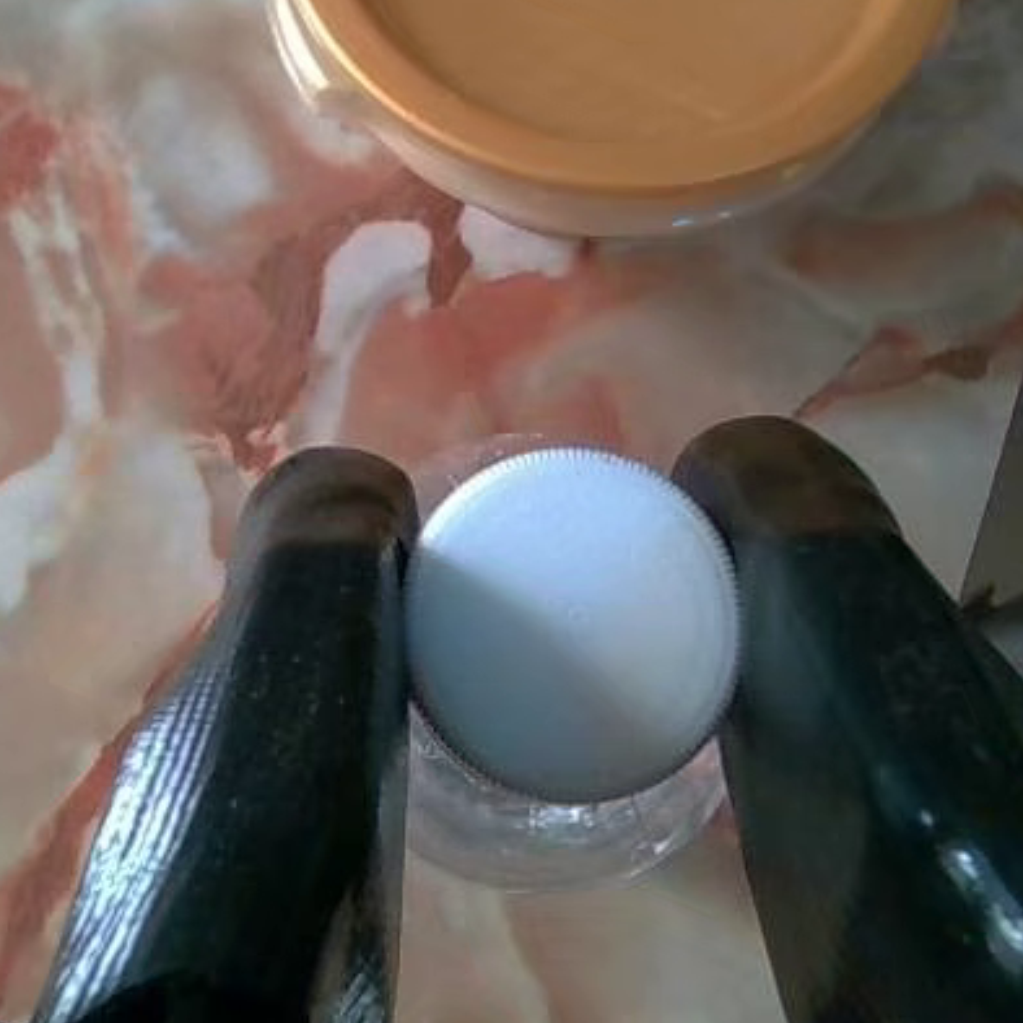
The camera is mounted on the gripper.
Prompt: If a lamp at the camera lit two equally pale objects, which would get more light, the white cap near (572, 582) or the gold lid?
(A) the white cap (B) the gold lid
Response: (A)

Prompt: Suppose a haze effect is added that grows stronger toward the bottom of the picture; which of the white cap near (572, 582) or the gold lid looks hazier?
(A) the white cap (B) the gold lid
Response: (A)

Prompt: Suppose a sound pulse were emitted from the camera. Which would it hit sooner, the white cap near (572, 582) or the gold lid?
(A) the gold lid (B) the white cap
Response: (B)

